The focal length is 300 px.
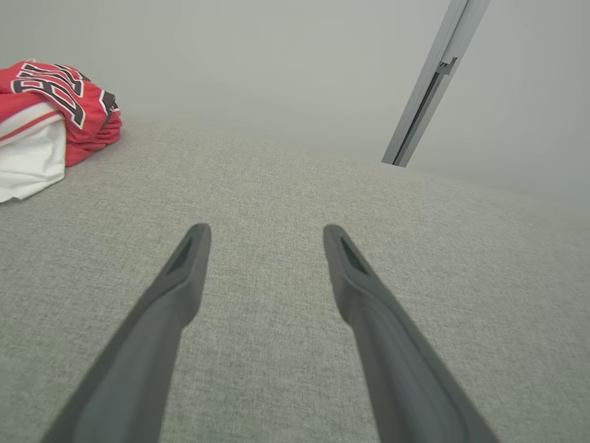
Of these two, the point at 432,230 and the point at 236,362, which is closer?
the point at 236,362

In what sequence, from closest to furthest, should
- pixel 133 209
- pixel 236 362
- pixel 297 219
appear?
pixel 236 362, pixel 133 209, pixel 297 219

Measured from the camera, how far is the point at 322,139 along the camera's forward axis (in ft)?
2.408

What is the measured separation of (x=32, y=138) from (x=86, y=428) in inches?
11.17

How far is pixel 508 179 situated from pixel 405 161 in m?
0.265

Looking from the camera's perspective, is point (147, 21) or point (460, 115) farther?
point (460, 115)

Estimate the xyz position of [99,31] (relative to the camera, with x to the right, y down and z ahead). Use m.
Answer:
(-0.427, -0.418, 0.612)

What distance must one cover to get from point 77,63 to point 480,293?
2.887ft

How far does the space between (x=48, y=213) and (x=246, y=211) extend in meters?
0.152

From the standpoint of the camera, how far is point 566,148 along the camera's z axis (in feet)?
2.352

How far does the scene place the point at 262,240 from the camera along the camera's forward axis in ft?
0.783

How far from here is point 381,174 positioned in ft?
1.318

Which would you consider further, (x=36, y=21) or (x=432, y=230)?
(x=36, y=21)

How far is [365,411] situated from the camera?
161mm

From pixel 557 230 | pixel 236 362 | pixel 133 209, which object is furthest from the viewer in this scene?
pixel 557 230

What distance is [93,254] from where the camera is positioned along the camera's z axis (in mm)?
195

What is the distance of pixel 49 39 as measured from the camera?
62.5cm

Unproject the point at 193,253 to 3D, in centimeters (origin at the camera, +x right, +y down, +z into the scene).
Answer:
(-2.9, 0.9, 8.7)

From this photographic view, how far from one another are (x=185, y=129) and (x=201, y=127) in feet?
0.085

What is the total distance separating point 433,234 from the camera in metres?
0.299

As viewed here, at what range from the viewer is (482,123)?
698 millimetres

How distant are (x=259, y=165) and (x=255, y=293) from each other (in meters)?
0.183

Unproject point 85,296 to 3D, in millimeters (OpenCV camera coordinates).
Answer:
(-124, 44, 171)
